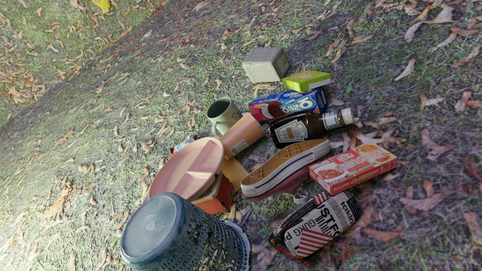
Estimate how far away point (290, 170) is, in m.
0.697
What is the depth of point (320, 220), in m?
0.611
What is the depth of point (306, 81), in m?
0.912
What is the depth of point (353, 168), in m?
0.660
